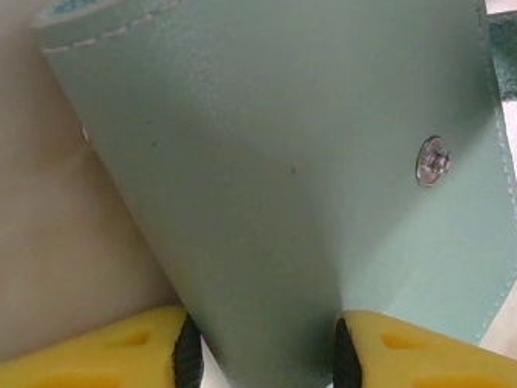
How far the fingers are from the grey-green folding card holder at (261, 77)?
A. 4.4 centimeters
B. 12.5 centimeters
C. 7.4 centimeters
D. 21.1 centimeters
A.
